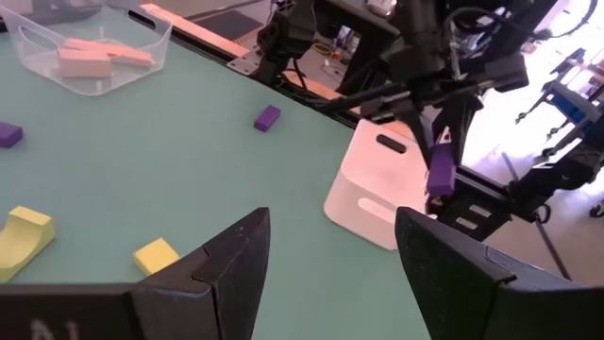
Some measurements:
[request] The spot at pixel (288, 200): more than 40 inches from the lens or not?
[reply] No.
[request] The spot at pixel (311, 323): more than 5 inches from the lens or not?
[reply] Yes.
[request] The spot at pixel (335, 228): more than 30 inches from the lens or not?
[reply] No.
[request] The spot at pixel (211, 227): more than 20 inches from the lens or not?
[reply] No.
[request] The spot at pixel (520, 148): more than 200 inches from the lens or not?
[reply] No.
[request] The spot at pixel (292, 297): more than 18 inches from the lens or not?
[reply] No.
